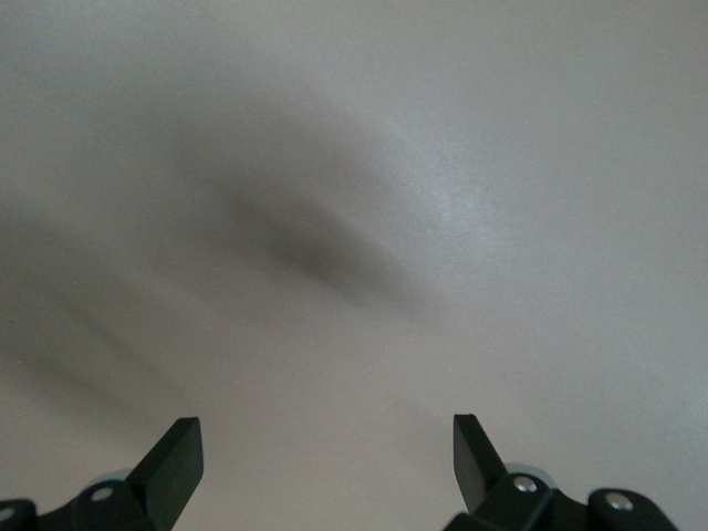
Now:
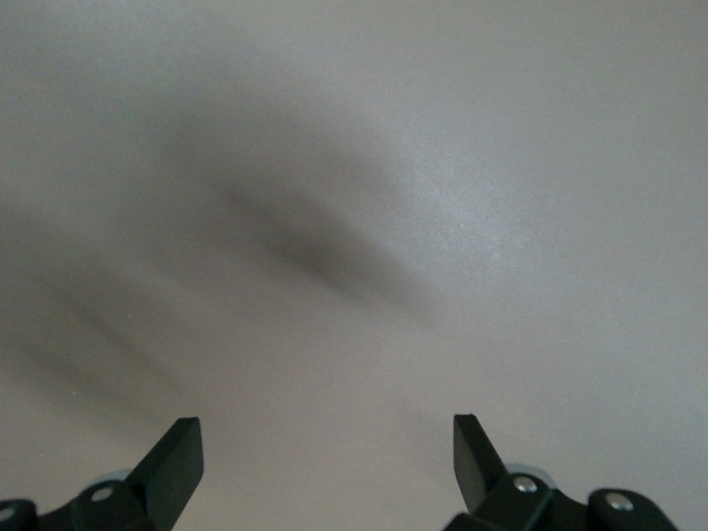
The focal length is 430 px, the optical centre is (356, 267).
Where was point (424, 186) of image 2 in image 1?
[370, 144]
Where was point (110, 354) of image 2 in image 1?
[54, 322]
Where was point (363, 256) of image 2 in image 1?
[310, 216]
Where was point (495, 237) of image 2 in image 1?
[444, 196]
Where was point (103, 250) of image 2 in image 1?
[43, 213]
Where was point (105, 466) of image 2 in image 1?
[54, 438]
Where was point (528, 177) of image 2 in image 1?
[476, 134]
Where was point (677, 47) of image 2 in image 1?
out of view
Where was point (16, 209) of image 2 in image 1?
out of view
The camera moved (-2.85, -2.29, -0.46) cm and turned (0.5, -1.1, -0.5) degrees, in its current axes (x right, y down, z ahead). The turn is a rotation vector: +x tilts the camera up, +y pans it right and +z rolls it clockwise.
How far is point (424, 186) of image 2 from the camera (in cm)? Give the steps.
Same point in image 1: (370, 144)
Lens distortion: small
Without the rotation = (370, 144) rotated by (-0.5, 1.1, 0.5) degrees = (379, 148)
Shift in x = 379 - 424 = -45 px
Pixels from centre = 379 - 356 = 23 px
Depth = (focal length × move right - pixels from centre × move ahead) / shift = (430 × (-2.85) - 23 × (-0.46)) / (-45) = (-1225.5 - (-10.58)) / (-45) = -1214.92 / (-45) = 27.0 cm
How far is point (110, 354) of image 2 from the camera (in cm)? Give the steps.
Same point in image 1: (54, 322)
Lens distortion: small
Without the rotation = (54, 322) rotated by (-0.5, 1.1, 0.5) degrees = (65, 322)
Shift in x = 65 - 110 = -45 px
Pixels from centre = 65 - 356 = -291 px
Depth = (focal length × move right - pixels from centre × move ahead) / shift = (430 × (-2.85) - (-291) × (-0.46)) / (-45) = (-1225.5 - 133.86) / (-45) = -1359.36 / (-45) = 30.2 cm
